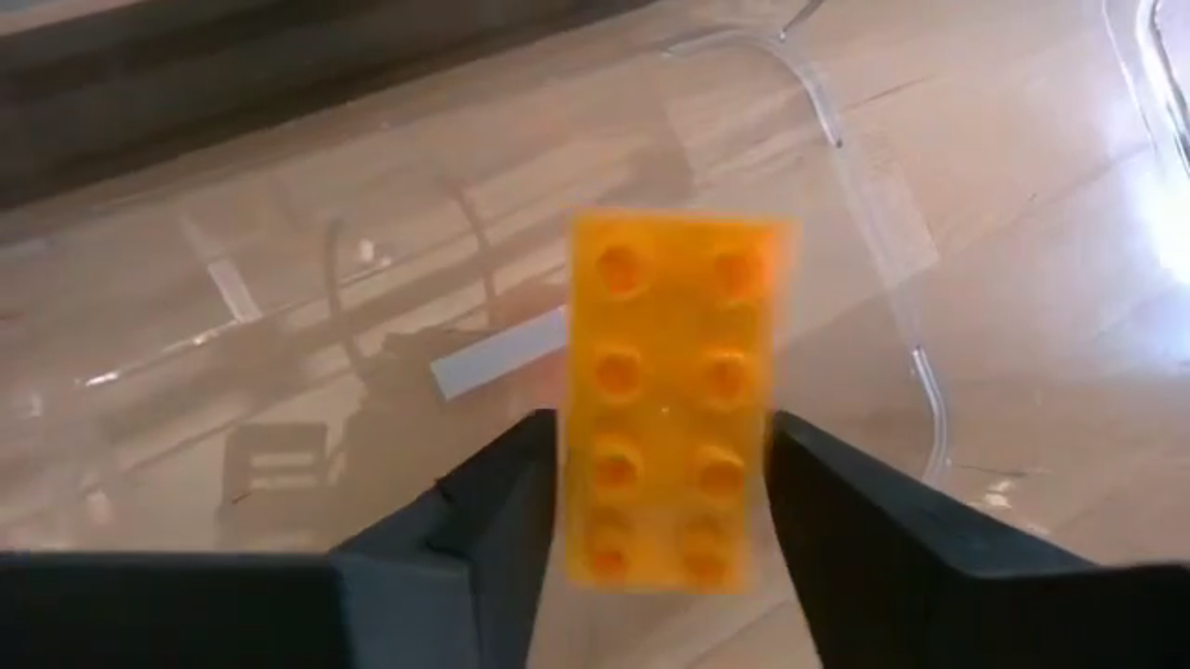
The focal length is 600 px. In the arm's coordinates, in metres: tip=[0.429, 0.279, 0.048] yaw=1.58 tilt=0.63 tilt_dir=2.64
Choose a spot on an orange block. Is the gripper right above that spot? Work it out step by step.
Orange block: at (670, 398)
Going straight down, the gripper lands at: (656, 444)
Offset right in the picture ≈ -0.004 m
Offset up in the picture ≈ 0.007 m
Picture right, in the arm's axes = (cos(yaw), sin(yaw)) = (cos(1.58), sin(1.58)) = (-0.009, 1.000)
Picture up, in the arm's axes = (-sin(yaw), cos(yaw)) = (-1.000, -0.009)
Move = offset right × picture right + offset up × picture up = -0.004 × (-0.009, 1.000) + 0.007 × (-1.000, -0.009) = (-0.007, -0.004) m
New position = tip + move = (0.429, 0.279) + (-0.007, -0.004) = (0.422, 0.275) m
Distance to move = √((-0.007)² + (-0.004)²) = 0.008 m
Lined up (within 0.02 m)? 0.008 < 0.02, so yes
